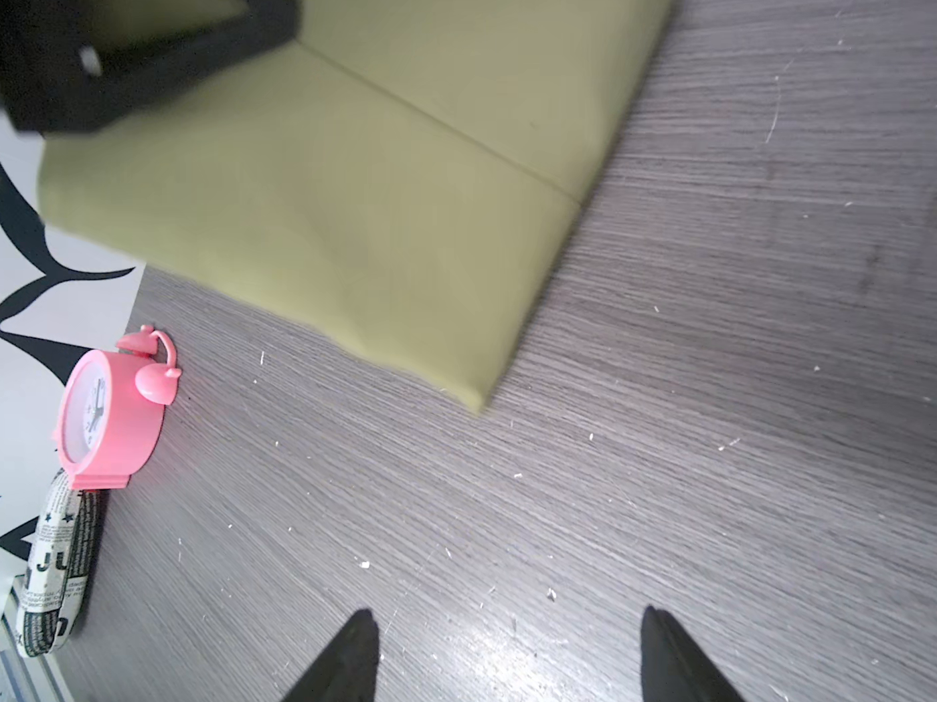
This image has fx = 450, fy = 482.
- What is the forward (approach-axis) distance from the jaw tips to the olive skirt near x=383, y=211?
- about 5.2 inches
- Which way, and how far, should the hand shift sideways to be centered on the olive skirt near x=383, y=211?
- 2.0 inches left
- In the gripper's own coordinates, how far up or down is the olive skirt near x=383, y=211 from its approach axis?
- 2.4 inches up
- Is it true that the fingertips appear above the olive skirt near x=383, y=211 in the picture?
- no
